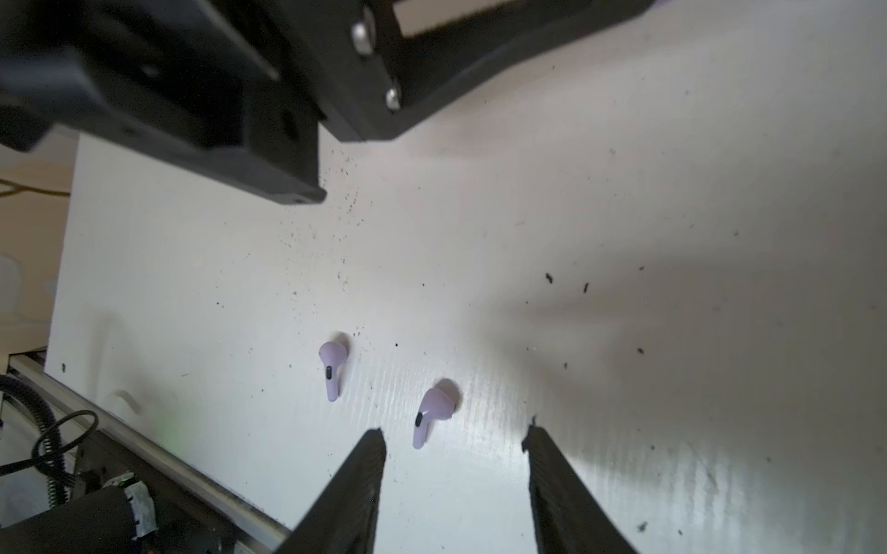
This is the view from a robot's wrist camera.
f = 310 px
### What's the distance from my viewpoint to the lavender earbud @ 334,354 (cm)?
17.6

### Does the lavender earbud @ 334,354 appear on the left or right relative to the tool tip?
left

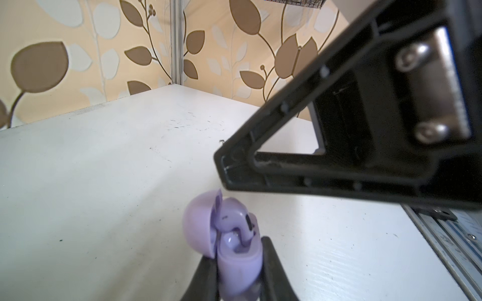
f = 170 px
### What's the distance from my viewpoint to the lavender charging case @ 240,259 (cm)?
7.0

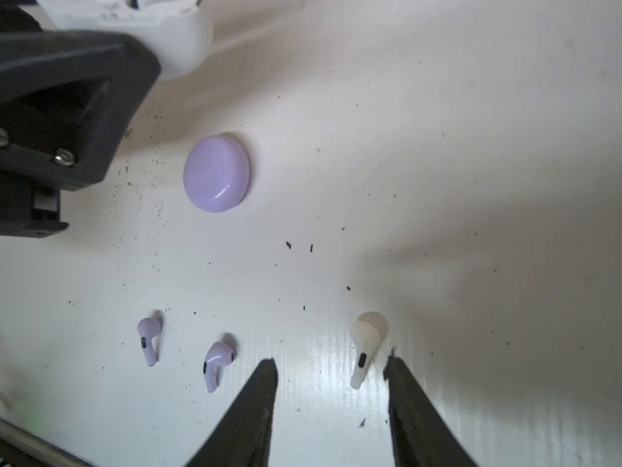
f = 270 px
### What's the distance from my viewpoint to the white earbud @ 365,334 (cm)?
13.7

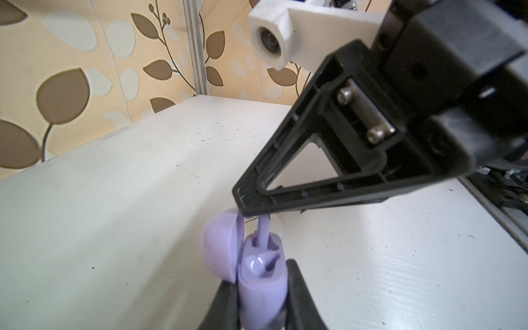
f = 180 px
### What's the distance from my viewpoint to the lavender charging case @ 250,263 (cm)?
7.9

